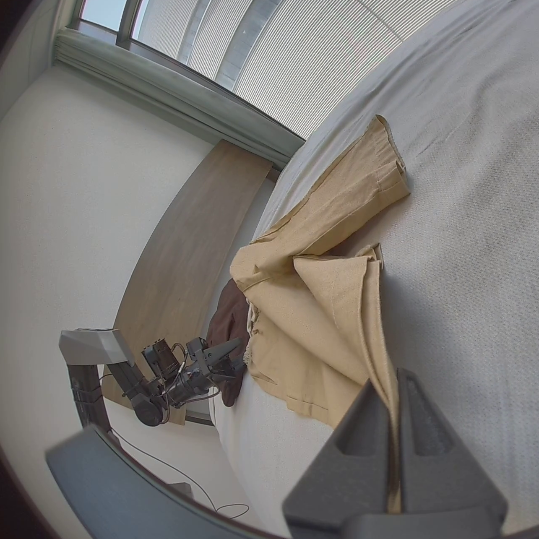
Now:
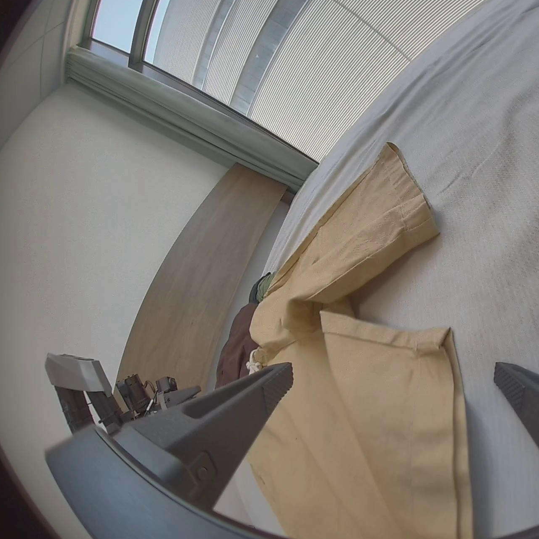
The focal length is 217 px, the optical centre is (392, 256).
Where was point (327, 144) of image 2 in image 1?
[315, 119]
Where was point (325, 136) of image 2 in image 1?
[312, 112]
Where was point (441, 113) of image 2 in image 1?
[425, 89]
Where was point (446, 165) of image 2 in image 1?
[424, 133]
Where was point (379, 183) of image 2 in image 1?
[366, 152]
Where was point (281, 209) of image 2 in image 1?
[266, 186]
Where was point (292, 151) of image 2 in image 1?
[279, 127]
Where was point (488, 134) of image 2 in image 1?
[462, 106]
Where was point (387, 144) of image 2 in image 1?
[375, 117]
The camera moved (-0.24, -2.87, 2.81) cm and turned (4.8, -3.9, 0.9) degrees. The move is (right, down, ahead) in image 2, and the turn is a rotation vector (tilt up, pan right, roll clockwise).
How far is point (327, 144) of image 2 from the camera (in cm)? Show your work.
Same point in image 1: (315, 119)
Lens distortion: too large to triangulate
Estimated depth ≈ 122.5 cm
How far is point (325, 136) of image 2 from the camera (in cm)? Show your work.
Same point in image 1: (312, 112)
Lens distortion: too large to triangulate
Estimated depth ≈ 118.6 cm
